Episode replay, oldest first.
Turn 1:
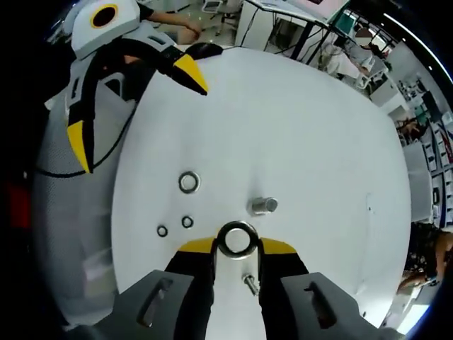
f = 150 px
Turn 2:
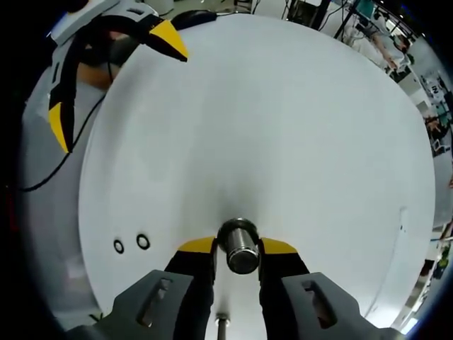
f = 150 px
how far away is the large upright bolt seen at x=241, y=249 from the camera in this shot 8cm
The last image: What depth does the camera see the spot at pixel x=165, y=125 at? 15cm
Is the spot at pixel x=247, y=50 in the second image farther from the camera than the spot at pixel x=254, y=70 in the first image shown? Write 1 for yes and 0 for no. 0
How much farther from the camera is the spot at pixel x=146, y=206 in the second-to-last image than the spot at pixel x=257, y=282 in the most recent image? 8cm
